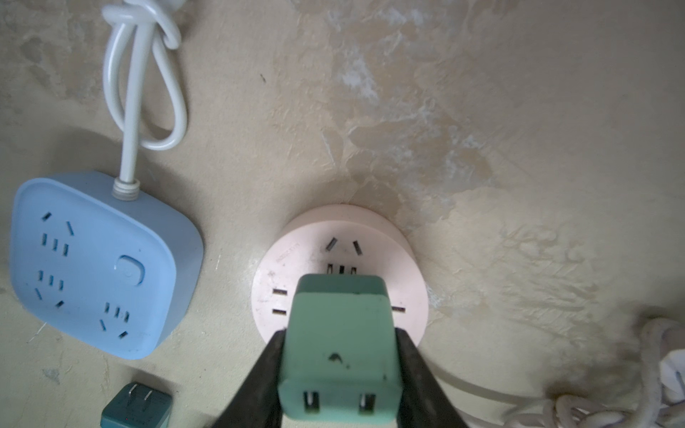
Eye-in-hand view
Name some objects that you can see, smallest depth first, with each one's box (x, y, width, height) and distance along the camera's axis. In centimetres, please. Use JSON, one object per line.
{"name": "pink round power strip", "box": [251, 204, 177, 141], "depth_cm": 13.9}
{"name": "blue power strip", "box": [10, 172, 193, 187], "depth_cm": 14.0}
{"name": "dark green plug adapter", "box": [101, 382, 71, 46], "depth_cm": 19.2}

